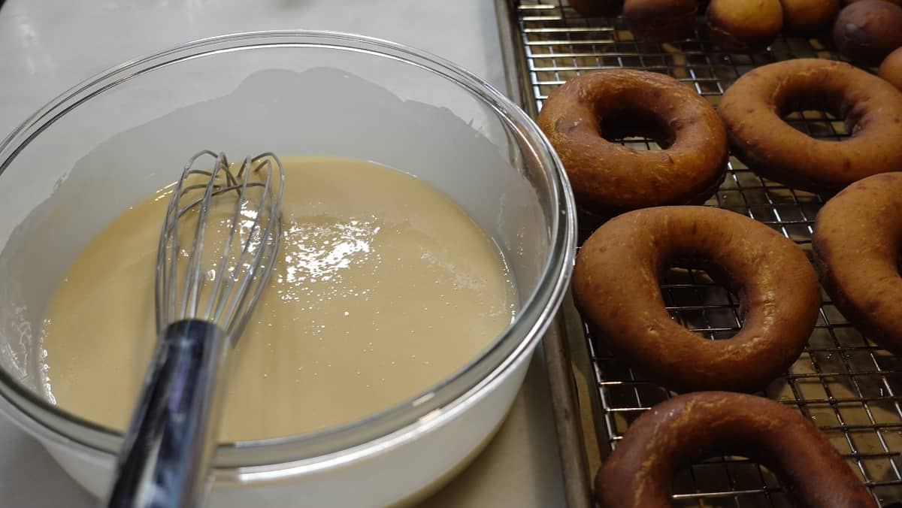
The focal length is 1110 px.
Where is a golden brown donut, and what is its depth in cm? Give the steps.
Pixel: (727, 261)
Opposite edges: (576, 268), (812, 320)
Span in pixels = sqrt((812 - 576)^2 + (320 - 268)^2) = 242 px
Actual span ≈ 9.4 cm
Depth = focal length * actual span / span in pixels = 1110 * 9.4 / 242 = 43.1 cm
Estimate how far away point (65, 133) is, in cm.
46.3
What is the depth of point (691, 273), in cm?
47.3
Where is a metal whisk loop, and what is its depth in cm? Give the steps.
Pixel: (230, 263)
Opposite edges: (194, 317), (249, 158)
Span in pixels = sqrt((249 - 194)^2 + (317 - 158)^2) = 168 px
Actual span ≈ 6.8 cm
Depth = focal length * actual span / span in pixels = 1110 * 6.8 / 168 = 44.9 cm
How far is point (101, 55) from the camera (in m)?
0.60
